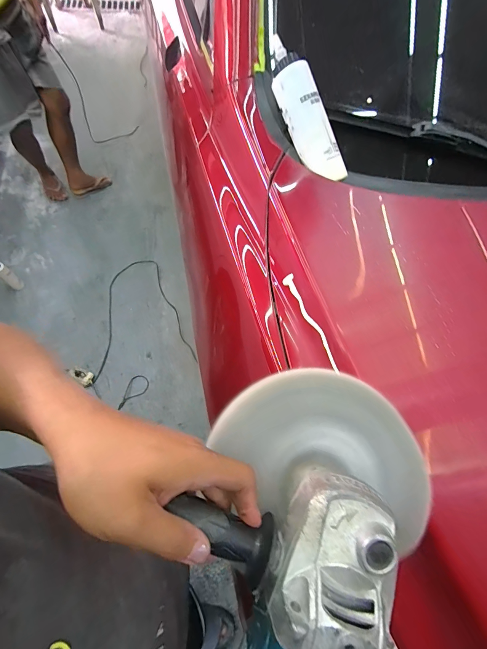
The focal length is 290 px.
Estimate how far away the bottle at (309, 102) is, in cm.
42.7
